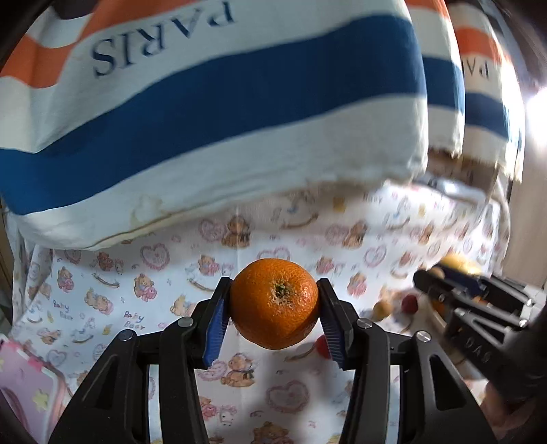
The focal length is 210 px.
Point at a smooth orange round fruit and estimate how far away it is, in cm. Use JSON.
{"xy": [274, 298], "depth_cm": 9.2}
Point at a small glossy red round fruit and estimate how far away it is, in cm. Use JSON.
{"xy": [321, 347], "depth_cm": 16.9}
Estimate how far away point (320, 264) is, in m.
0.237
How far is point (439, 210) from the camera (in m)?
0.235
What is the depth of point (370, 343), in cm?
6.1
